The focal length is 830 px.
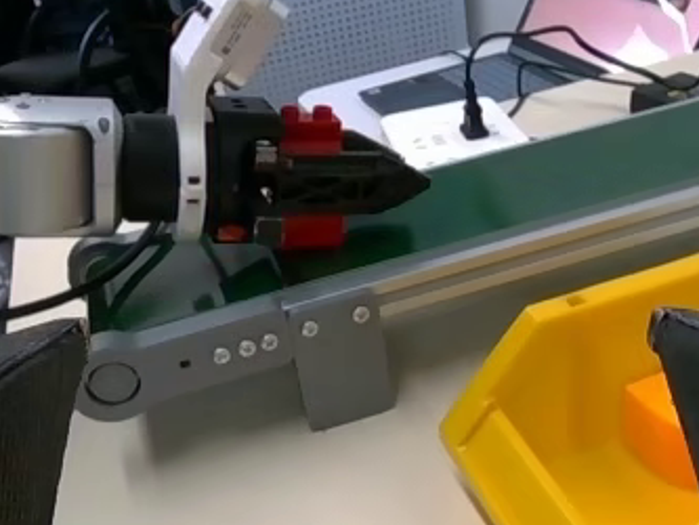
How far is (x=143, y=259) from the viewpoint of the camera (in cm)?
39.6

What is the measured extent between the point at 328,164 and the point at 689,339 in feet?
0.925

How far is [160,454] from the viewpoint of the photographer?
377mm

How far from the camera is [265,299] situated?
1.132ft

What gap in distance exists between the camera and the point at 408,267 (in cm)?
35.7

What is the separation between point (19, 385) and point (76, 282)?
1.058 ft

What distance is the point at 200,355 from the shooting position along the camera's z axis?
334mm

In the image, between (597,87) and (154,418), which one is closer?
(154,418)

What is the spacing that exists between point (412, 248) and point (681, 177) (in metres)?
0.131

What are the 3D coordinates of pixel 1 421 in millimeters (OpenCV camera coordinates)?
(-32, 15, 73)

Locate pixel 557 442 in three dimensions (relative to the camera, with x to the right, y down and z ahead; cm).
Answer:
(8.2, 7.1, 33.4)

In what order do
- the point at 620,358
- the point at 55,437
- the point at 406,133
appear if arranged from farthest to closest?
the point at 406,133 → the point at 620,358 → the point at 55,437

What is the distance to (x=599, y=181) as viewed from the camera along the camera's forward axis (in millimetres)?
403

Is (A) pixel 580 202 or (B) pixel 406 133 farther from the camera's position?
(B) pixel 406 133

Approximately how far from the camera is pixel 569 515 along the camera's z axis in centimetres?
26.5

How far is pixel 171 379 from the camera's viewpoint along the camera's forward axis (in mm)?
337

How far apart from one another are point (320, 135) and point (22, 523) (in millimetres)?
312

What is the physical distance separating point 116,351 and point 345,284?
0.321 ft

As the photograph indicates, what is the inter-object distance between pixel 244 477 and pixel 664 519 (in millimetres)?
168

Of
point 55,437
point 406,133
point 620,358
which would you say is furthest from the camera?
point 406,133

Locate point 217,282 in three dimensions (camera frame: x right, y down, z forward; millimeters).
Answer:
(-61, 9, 380)

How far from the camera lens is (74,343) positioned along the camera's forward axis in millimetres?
94

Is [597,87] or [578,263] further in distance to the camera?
[597,87]
